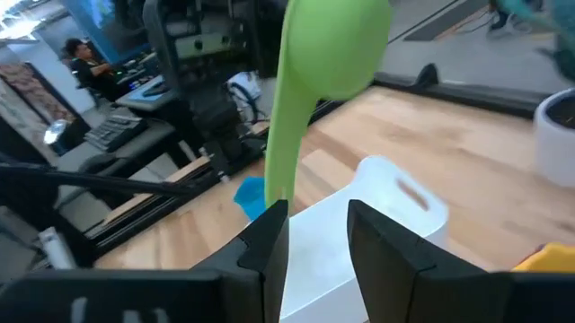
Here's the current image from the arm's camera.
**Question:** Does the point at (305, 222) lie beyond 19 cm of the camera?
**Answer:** Yep.

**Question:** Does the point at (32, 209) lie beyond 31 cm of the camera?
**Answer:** Yep.

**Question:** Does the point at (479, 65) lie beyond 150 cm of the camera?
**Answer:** Yep.

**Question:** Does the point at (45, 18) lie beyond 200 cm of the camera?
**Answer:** Yep.

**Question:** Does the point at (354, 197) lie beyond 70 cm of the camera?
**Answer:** Nope.

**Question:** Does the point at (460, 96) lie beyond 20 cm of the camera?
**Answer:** Yep.

